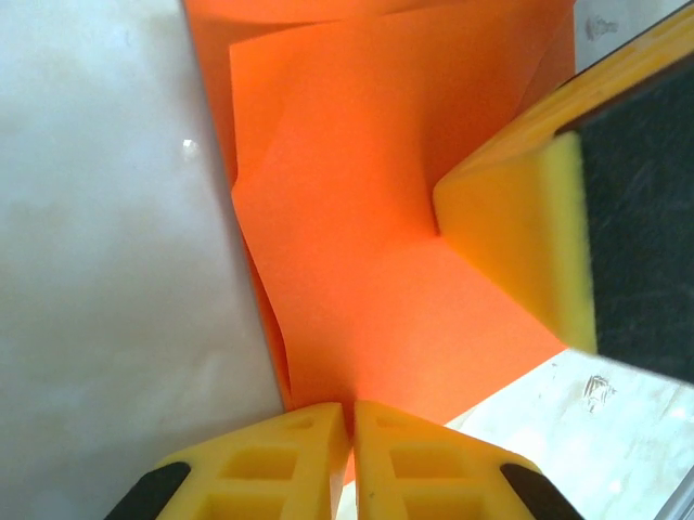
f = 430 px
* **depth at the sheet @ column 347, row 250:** 87 mm
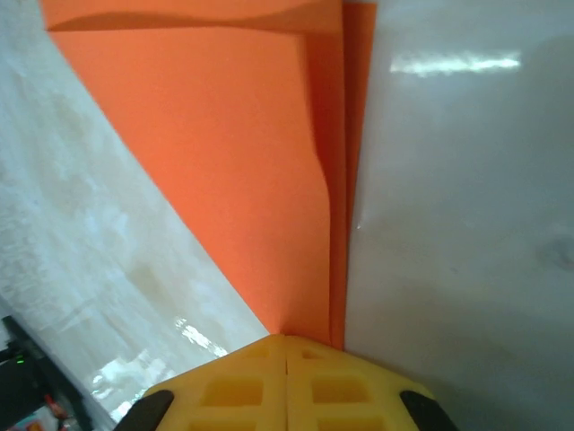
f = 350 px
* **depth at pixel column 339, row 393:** 71 mm
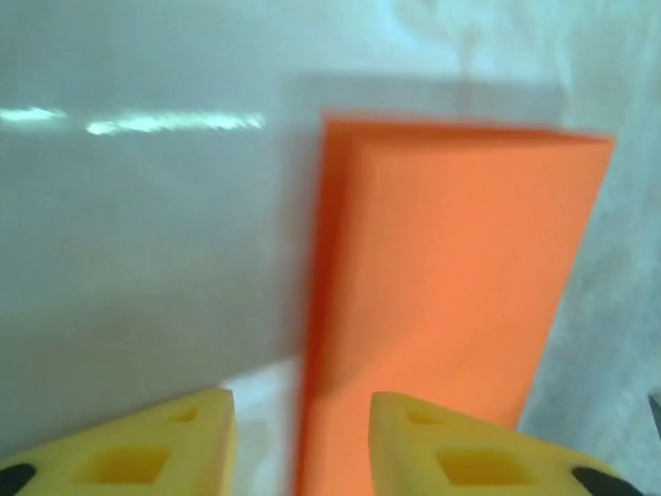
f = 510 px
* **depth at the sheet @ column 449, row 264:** 108 mm
